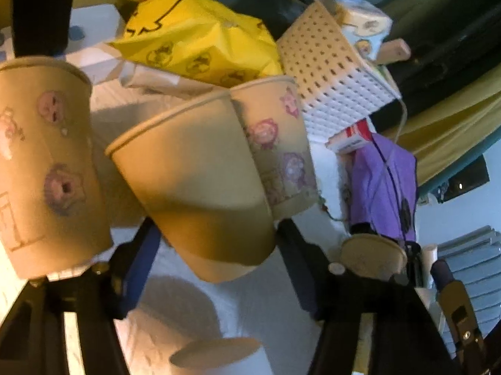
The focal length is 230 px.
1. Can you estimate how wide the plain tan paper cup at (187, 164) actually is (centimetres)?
5.1 cm.
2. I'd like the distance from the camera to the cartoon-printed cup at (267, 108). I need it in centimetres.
12.8 cm.
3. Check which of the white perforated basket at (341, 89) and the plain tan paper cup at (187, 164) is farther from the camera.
The white perforated basket.
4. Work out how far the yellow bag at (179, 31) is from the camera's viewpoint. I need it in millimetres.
130 mm.
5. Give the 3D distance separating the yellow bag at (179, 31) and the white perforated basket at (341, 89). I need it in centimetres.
14.1 cm.
